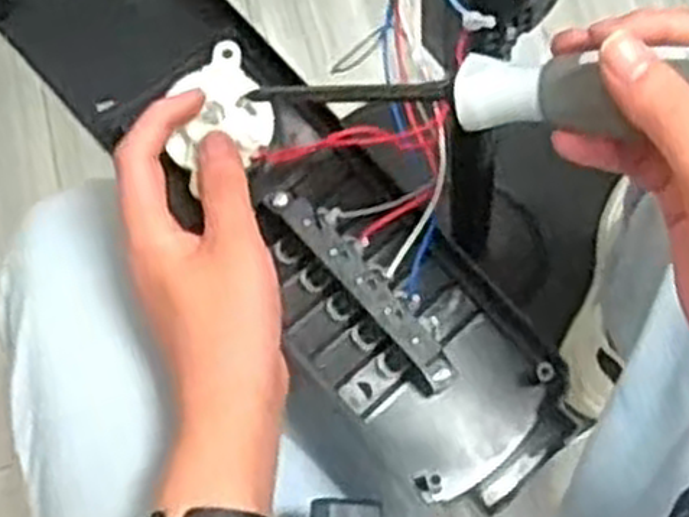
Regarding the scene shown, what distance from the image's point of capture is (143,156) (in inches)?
18.93

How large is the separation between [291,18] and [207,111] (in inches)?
32.16

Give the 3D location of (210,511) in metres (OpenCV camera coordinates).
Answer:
(-0.051, 0.098, 0.441)

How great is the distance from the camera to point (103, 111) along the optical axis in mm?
530

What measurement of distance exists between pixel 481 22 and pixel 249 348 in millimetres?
188

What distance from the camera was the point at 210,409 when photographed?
0.453m

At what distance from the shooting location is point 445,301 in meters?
0.518

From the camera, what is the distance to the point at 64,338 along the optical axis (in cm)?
53.0

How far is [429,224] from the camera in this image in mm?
498

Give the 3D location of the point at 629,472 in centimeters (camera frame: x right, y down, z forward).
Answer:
(15.7, 11.7, 58.3)

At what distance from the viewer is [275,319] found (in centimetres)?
47.1

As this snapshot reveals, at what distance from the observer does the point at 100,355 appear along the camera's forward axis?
0.525m

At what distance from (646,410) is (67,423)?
29.4cm

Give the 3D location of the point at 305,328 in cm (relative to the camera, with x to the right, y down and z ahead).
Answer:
(-1.7, 3.2, 51.2)

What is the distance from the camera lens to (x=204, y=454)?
17.67 inches
